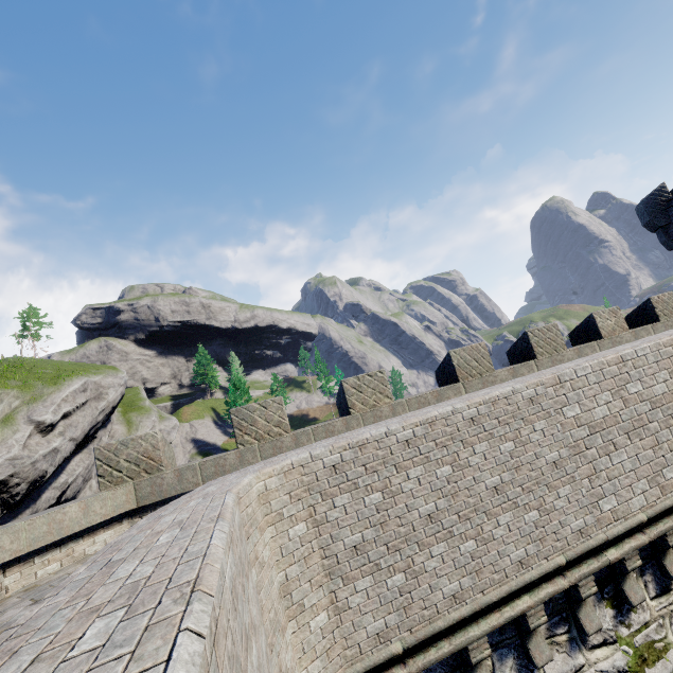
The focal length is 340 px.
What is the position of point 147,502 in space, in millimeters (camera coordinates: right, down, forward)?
(-4080, 3613, 7323)

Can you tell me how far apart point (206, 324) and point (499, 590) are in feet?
265

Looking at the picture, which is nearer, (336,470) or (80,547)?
(336,470)

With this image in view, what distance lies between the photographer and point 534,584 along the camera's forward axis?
488 cm

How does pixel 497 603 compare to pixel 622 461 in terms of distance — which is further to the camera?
pixel 622 461

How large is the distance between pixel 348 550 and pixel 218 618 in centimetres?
339

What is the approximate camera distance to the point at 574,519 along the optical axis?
5189mm

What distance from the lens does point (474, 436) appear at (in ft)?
16.8

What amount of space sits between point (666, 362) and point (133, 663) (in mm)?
8702

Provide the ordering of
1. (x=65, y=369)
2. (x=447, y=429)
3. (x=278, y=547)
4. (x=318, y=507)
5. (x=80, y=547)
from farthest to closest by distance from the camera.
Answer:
(x=65, y=369), (x=80, y=547), (x=447, y=429), (x=318, y=507), (x=278, y=547)

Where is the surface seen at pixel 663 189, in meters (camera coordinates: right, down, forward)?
(18.04, -8.08, 18.72)

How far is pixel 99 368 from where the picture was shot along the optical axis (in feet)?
148

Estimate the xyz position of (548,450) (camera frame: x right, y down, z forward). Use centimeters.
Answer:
(335, 182, 536)

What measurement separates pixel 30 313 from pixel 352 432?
257 feet

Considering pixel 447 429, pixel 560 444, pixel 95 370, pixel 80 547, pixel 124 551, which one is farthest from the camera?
pixel 95 370

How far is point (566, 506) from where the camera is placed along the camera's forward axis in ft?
17.1

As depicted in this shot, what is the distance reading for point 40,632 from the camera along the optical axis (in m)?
1.42

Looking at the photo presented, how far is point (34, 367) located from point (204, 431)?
27236mm

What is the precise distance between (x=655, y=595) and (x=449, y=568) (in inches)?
167

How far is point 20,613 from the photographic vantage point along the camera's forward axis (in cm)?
454

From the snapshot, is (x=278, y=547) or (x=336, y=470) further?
(x=336, y=470)

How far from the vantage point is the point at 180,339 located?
255ft

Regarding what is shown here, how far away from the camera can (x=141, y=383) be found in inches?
2871
